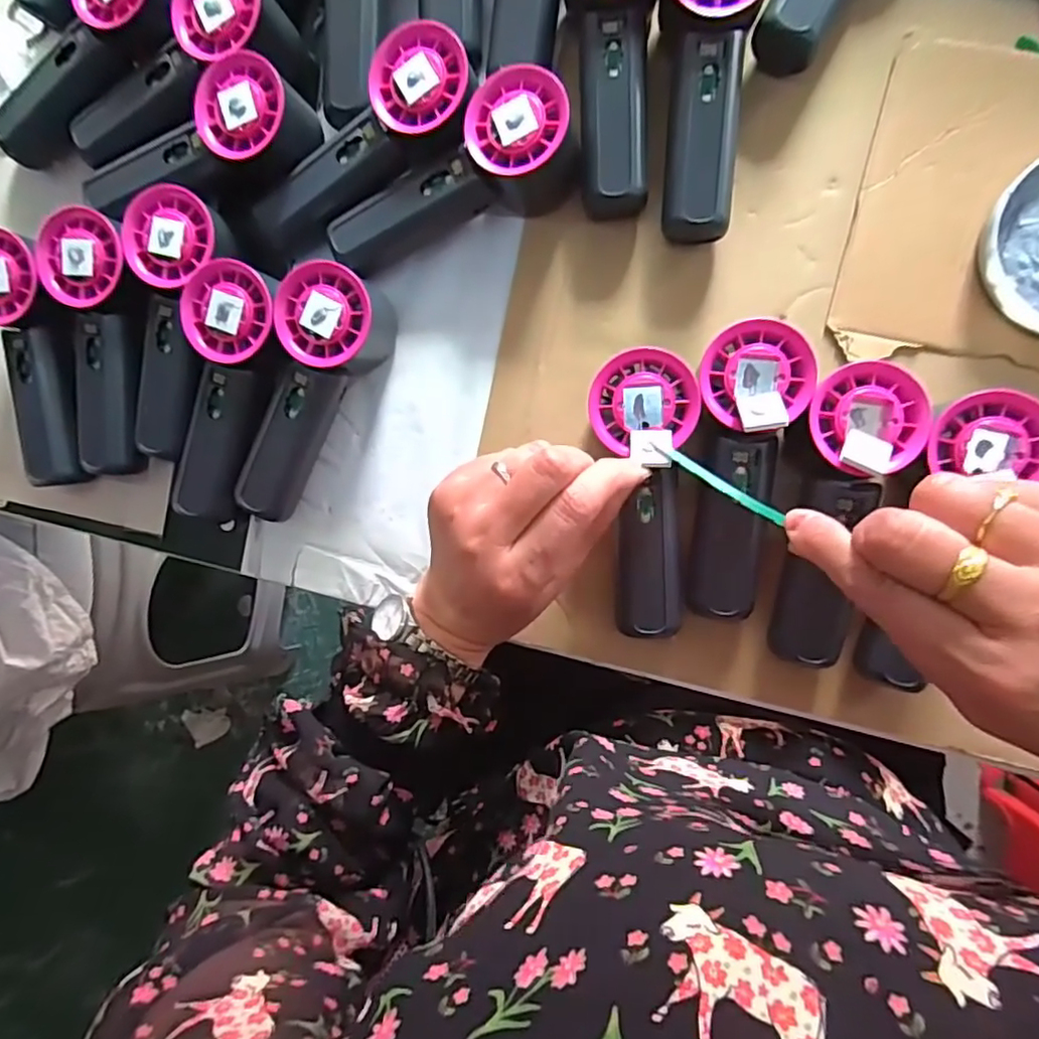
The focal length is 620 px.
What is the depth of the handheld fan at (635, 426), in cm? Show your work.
Endpoints: (644, 346), (643, 638)
Real size ≈ 16.5 cm
Size in pixels = √((644 - 643)² + (638 - 346)²) = 292 px
Depth = focal length × real size / size in pixels = 620 × 16.5 / 292 = 35.0 cm
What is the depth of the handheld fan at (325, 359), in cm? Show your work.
Endpoints: (335, 261), (282, 521)
Real size ≈ 16.2 cm
Size in pixels = √((335 - 282)² + (521 - 261)²) = 265 px
Depth = focal length × real size / size in pixels = 620 × 16.2 / 265 = 37.9 cm
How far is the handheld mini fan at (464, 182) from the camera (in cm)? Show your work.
Endpoints: (361, 275), (564, 85)
Real size ≈ 16.2 cm
Size in pixels = √((564 - 361)² + (275 - 85)²) = 278 px
Depth = focal length × real size / size in pixels = 620 × 16.2 / 278 = 36.1 cm
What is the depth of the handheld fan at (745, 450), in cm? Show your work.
Endpoints: (773, 318), (692, 610)
Real size ≈ 16.6 cm
Size in pixels = √((773 - 692)² + (610 - 318)²) = 303 px
Depth = focal length × real size / size in pixels = 620 × 16.6 / 303 = 34.0 cm
